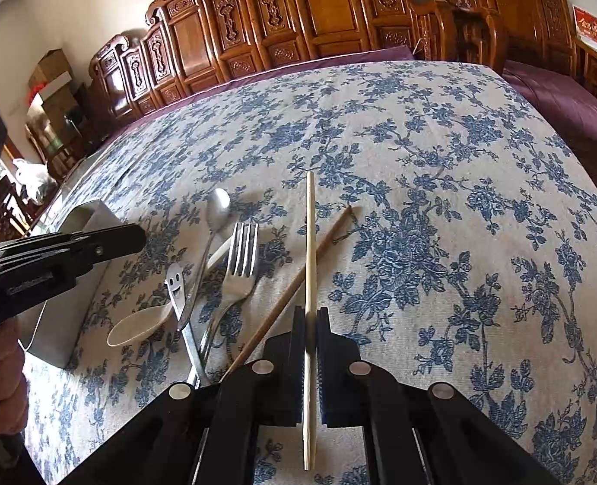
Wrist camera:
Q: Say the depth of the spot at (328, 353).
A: Somewhere near 3.5 inches.
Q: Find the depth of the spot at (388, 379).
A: The spot at (388, 379) sits about 2.8 inches away.
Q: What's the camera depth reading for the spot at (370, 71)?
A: About 15.4 inches from the camera.
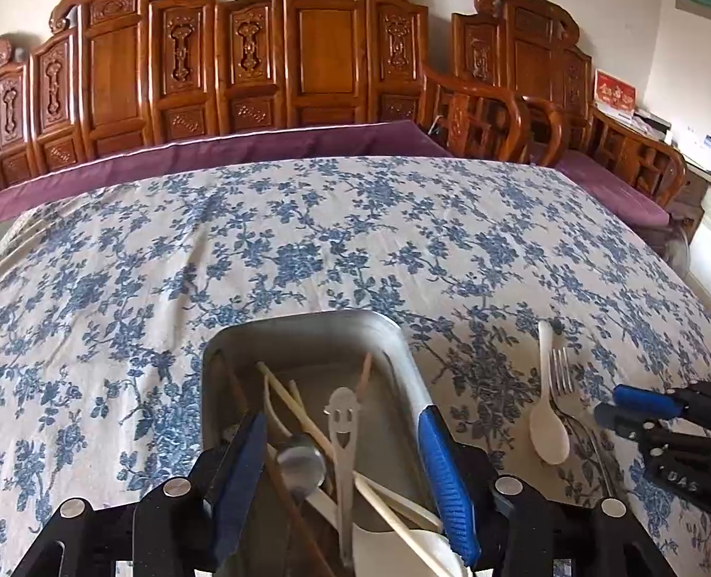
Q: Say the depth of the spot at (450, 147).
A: Somewhere near 40.1 inches.
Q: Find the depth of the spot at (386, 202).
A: The spot at (386, 202) sits about 18.7 inches away.
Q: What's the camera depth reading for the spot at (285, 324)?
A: About 9.1 inches from the camera.
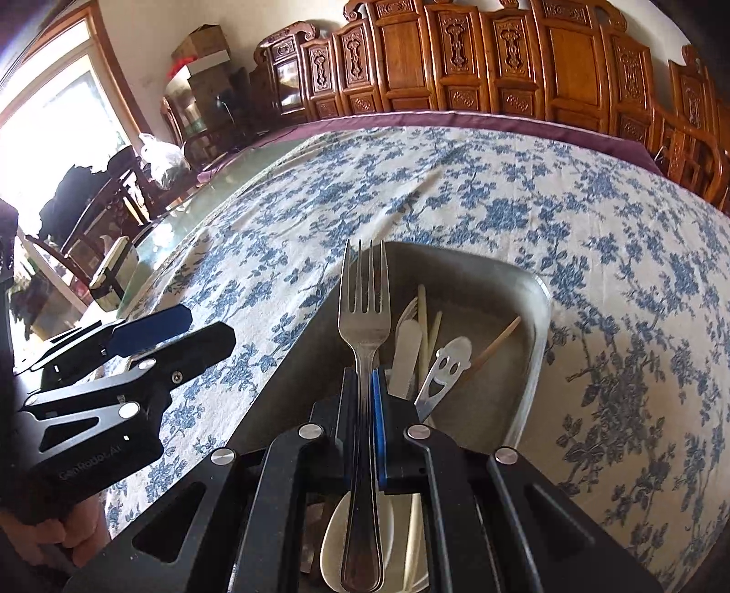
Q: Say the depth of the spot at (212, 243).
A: Somewhere near 14.7 inches.
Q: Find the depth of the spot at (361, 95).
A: The spot at (361, 95) sits about 41.0 inches away.
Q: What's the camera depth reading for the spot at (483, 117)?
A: About 30.1 inches from the camera.
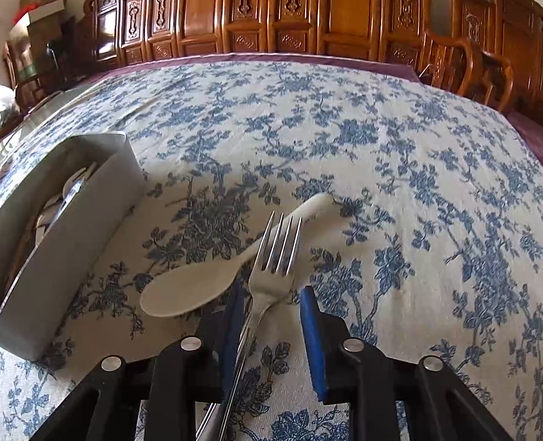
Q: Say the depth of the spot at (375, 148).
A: Somewhere near 10.3 inches.
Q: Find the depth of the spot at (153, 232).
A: The spot at (153, 232) sits about 7.7 inches away.
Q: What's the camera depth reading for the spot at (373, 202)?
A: About 8.2 inches from the camera.
